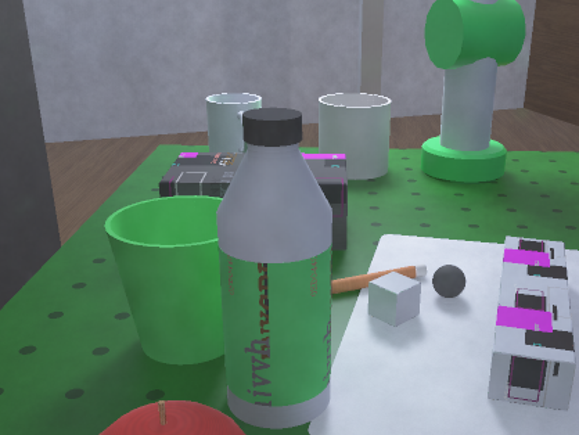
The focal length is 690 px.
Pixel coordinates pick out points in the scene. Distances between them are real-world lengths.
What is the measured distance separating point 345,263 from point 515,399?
0.22 meters

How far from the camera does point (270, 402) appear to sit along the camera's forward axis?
37.8 centimetres

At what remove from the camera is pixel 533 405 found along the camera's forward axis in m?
0.40

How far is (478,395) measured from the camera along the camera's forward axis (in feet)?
1.34

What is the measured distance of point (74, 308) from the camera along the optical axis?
20.67 inches

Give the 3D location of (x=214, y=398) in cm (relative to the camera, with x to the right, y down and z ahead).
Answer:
(-4.5, 10.8, 41.3)

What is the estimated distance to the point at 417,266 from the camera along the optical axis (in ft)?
1.83

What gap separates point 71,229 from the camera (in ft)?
8.16

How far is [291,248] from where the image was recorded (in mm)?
347

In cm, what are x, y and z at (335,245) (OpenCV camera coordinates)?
(4.2, 2.5, 61.8)

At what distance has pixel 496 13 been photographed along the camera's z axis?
0.75 m

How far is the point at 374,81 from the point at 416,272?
5.827 feet

